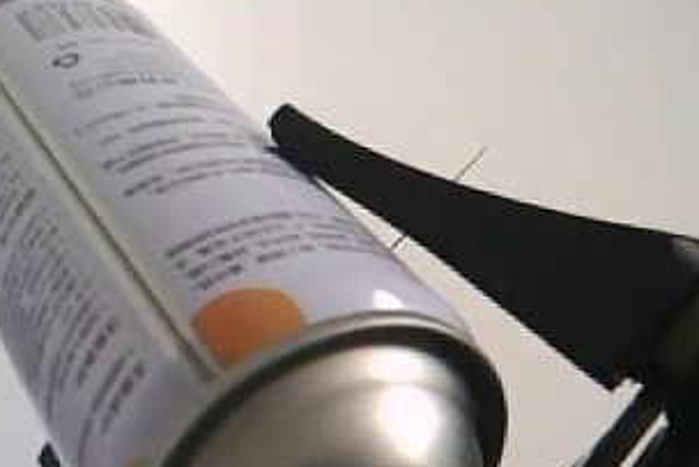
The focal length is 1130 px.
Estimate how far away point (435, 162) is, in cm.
43.6
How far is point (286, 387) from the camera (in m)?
0.128
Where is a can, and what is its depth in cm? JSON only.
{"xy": [247, 378], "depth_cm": 12.6}
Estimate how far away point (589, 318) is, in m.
0.145
